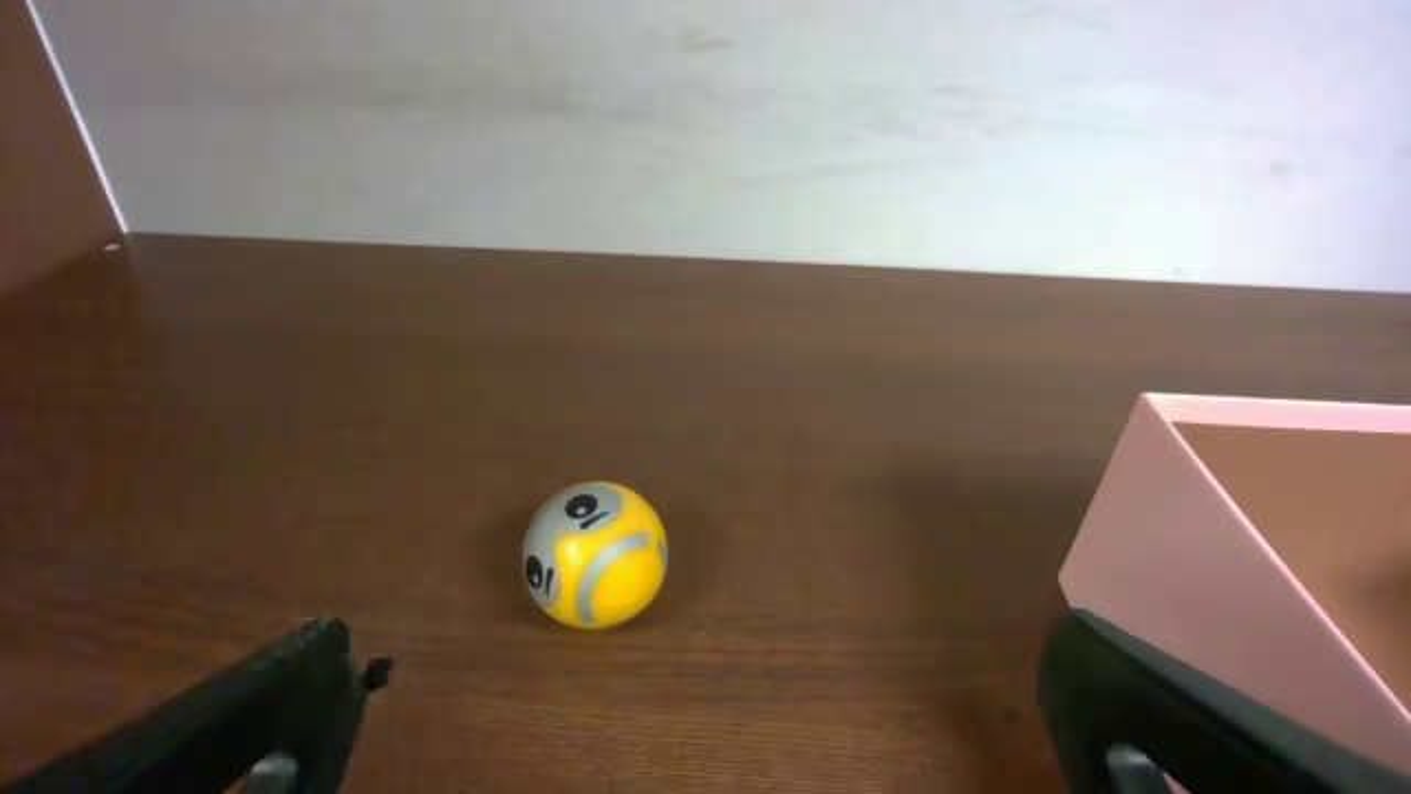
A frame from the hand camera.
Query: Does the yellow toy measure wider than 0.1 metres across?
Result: no
